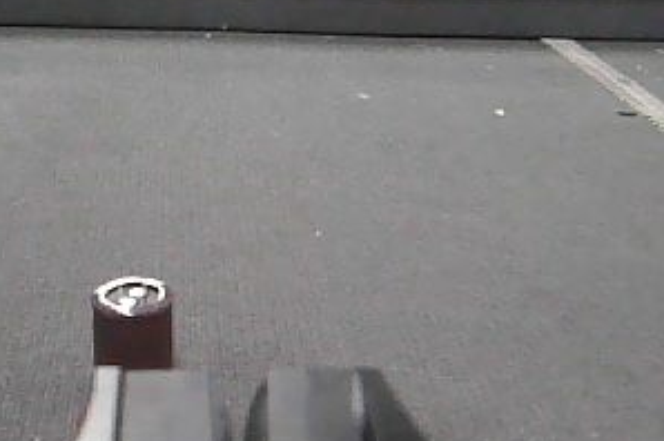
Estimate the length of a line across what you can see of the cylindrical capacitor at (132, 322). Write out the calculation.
True size ≈ 2.9 cm
Edges: (92, 322), (172, 322)
Size in the image = 172 - 92 = 80 px
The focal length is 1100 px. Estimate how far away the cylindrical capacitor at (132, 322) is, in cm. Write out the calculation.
Depth = focal length · true size / size in the image = 1100 · 2.9 / 80 = 39.9 cm
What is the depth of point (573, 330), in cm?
46.3
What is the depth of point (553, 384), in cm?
42.4
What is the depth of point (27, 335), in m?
0.439
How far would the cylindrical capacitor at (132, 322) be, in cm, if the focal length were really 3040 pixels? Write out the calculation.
Depth = focal length · true size / size in the image = 3040 · 2.9 / 80 = 110.2 cm
